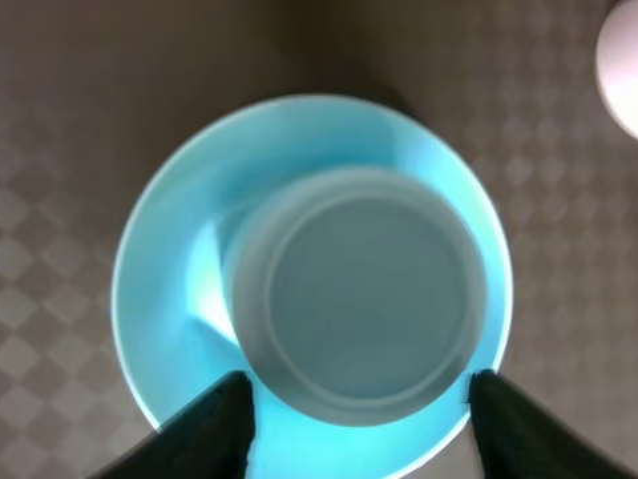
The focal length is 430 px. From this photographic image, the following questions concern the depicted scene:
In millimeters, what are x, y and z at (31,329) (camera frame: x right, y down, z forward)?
(-102, 32, 163)

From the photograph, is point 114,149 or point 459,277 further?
point 114,149

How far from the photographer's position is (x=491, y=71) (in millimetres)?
187

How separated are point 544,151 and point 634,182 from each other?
0.052m

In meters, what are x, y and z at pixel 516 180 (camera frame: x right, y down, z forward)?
(0.089, -0.027, 0.187)

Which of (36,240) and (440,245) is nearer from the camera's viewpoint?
(440,245)

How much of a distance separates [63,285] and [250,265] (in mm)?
116

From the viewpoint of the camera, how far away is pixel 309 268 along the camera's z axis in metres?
0.078

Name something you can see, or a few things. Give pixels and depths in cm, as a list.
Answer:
- small pale-blue cup [362,300]: 7.8 cm
- small light-blue bowl [164,293]: 13.8 cm

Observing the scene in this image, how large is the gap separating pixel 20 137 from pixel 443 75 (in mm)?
166

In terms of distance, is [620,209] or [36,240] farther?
[620,209]

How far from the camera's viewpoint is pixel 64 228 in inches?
6.49

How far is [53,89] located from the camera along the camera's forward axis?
166 millimetres

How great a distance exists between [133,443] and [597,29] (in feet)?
0.886

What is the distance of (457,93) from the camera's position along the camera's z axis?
18.5 centimetres

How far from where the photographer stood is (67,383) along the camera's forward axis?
164 millimetres

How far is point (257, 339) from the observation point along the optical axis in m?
0.079

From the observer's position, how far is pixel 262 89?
175mm
